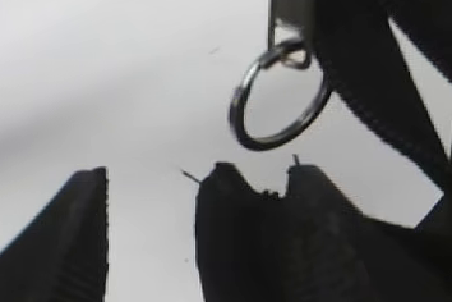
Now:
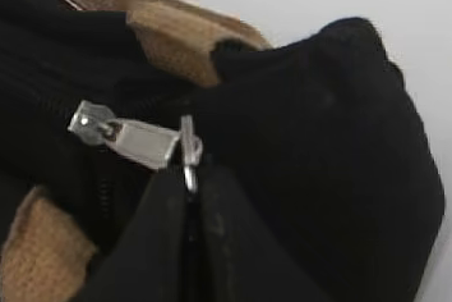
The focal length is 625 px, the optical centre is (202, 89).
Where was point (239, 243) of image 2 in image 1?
on the gripper
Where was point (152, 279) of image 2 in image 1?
on the gripper
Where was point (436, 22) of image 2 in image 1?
out of view
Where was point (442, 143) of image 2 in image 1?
out of view
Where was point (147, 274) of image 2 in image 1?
on the gripper
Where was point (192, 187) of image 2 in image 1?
on the gripper
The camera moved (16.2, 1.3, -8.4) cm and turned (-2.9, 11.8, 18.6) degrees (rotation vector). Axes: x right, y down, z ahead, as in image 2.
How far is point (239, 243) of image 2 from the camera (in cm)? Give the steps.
In image 1: it moves with the camera, so can't triangulate
Depth ≈ 8.9 cm
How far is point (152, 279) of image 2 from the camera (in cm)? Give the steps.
In image 1: it moves with the camera, so can't triangulate
Depth ≈ 8.0 cm
